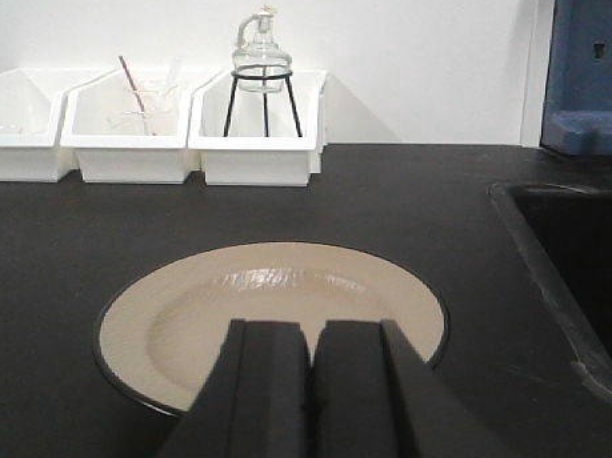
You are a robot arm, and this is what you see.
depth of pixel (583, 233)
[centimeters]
I'd estimate 75.5 cm.
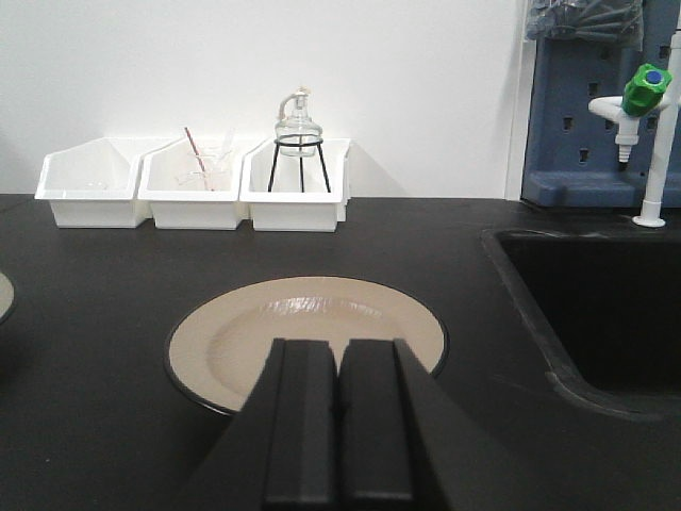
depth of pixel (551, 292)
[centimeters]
I'd estimate 75.8 cm.
